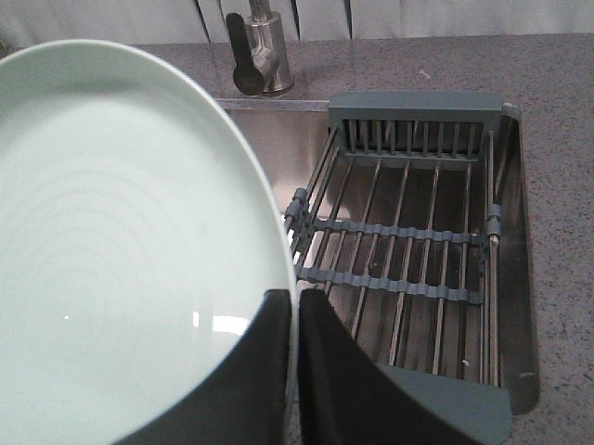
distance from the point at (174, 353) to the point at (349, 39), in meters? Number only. 0.615
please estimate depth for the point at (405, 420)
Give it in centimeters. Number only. 6.4
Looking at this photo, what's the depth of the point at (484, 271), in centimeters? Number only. 36.0
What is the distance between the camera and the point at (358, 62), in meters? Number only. 0.617
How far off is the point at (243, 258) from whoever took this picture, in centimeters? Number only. 15.0
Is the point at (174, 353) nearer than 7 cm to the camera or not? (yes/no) no
